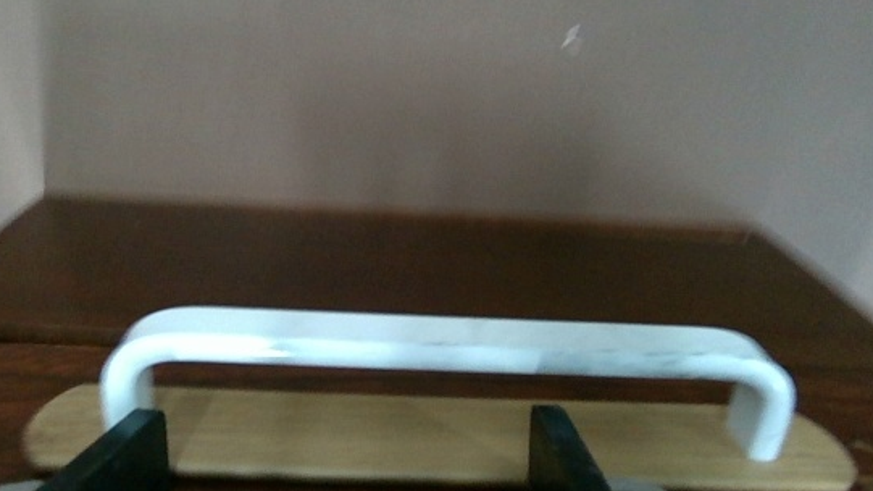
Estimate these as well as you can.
**Question:** What move in the gripper's own frame would carry the fingertips to the handle at pixel <205, 335>? No need to be exact.
**Answer:** 0.03 m left / 0.03 m up / 0.02 m back

